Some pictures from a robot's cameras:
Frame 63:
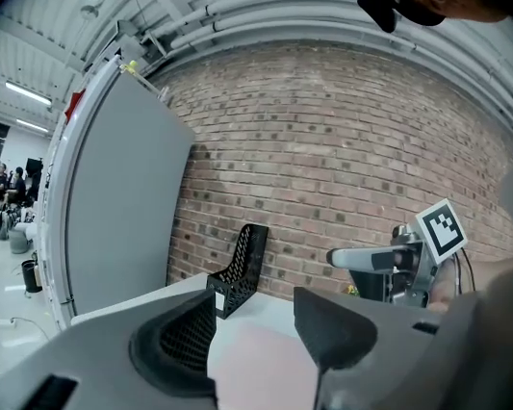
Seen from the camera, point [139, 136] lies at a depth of 18.0 in.
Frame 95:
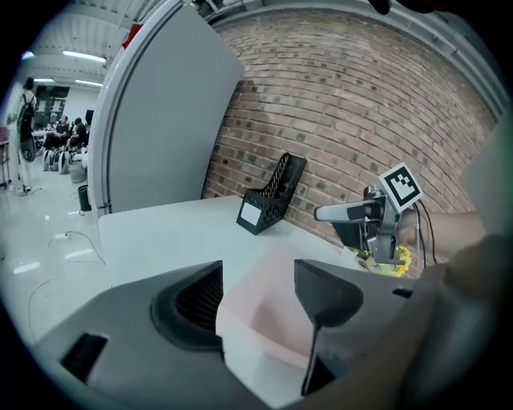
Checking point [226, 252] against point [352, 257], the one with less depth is point [226, 252].
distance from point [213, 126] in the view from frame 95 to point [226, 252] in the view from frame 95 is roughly 24.3 in
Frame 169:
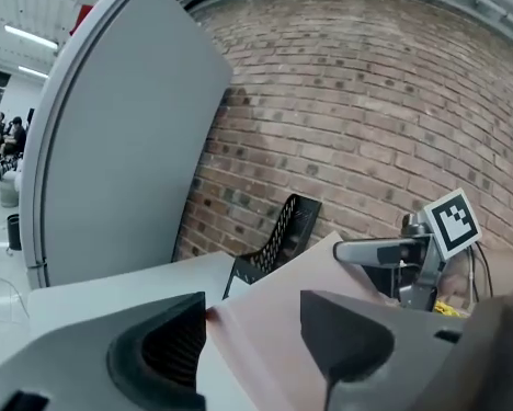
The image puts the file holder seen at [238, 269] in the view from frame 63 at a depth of 22.7 in.
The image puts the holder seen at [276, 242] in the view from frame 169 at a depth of 19.7 in.
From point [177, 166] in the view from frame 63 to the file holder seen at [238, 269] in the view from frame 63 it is 22.9 in.
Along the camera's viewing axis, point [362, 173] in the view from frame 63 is 22.3 in out.
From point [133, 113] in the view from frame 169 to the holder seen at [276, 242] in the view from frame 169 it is 22.0 in.
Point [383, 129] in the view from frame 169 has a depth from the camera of 17.8 in.
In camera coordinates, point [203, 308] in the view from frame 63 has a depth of 2.6 in.
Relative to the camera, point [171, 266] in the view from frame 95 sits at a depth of 6.9 in.
